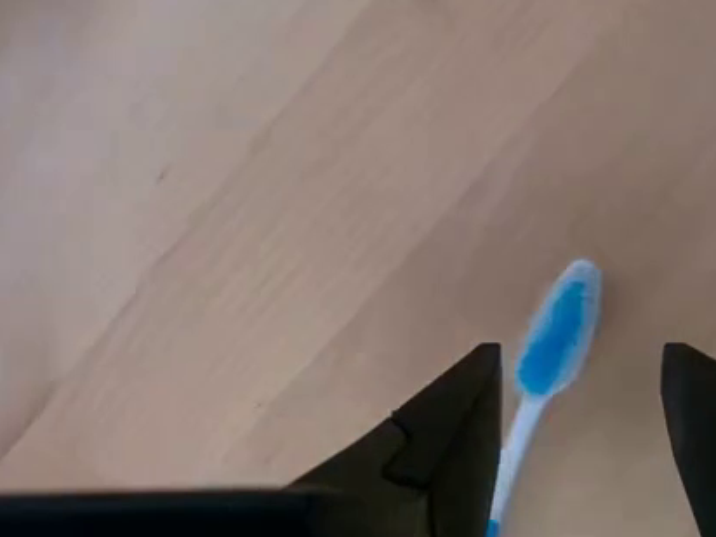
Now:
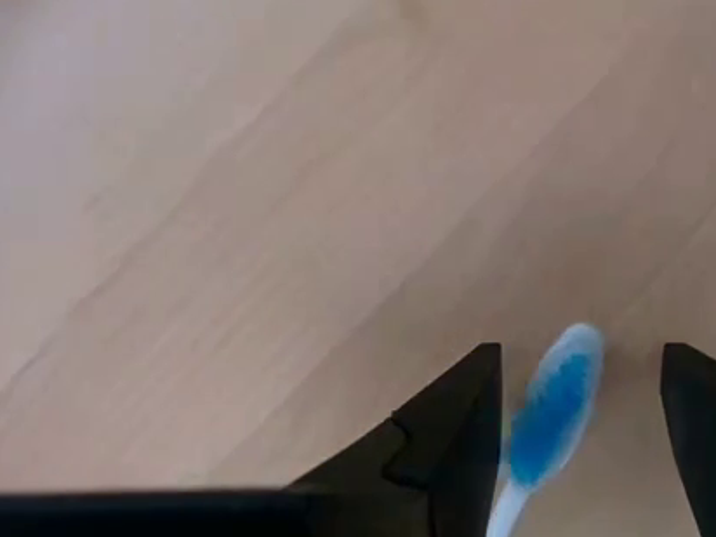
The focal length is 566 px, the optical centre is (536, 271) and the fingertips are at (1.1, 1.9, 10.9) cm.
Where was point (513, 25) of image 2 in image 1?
[518, 1]
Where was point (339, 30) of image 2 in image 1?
[363, 14]
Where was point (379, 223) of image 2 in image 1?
[406, 183]
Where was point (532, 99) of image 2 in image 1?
[537, 66]
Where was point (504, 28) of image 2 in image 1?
[511, 4]
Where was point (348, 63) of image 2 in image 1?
[372, 43]
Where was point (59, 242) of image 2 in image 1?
[133, 212]
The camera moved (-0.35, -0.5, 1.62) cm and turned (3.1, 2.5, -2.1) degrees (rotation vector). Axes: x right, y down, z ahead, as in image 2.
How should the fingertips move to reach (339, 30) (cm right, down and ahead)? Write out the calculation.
In image 1: (363, 14)
Lens distortion: small
With the camera's turn undone = (363, 14) rotated by (-3.1, -2.5, 2.1) degrees = (349, 40)
Shift in x = 349 - 339 = 10 px
Pixels from centre = 349 - 536 = -187 px
Depth = (focal length × move right - pixels from centre × move ahead) / shift = (566 × (-0.35) - (-187) × 1.62) / 10 = (-198.1 - (-302.94)) / 10 = 104.84 / 10 = 10.5 cm
Right of the camera = (x - centre x) × depth / focal length = (339 - 536) × 10.5 / 566 = -3.7 cm
Down from the camera = (y - centre y) × depth / focal length = (30 - 271) × 10.5 / 566 = -4.5 cm
Offset = (right, down, depth) - fingertips = (-3.7, -4.5, 10.5) - (1.1, 1.9, 10.9) = (-4.8, -6.4, -0.4) cm
Between the fingers? no
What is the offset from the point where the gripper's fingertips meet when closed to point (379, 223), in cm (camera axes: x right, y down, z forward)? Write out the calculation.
In image 1: (406, 183)
Lens distortion: small
With the camera's turn undone = (406, 183) rotated by (-3.1, -2.5, 2.1) degrees = (384, 208)
Shift in y = 208 - 223 = -15 px
Pixels from centre = 208 - 271 = -63 px
Depth = (focal length × move down - pixels from centre × move ahead) / shift = (566 × (-0.5) - (-63) × 1.62) / (-15) = (-283 - (-102.06)) / (-15) = -180.94 / (-15) = 12.1 cm
Right of the camera = (x - centre x) × depth / focal length = (379 - 536) × 12.1 / 566 = -3.4 cm
Down from the camera = (y - centre y) × depth / focal length = (223 - 271) × 12.1 / 566 = -1.0 cm
Offset = (right, down, depth) - fingertips = (-3.4, -1.0, 12.1) - (1.1, 1.9, 10.9) = (-4.5, -2.9, 1.2) cm
Between the fingers? no
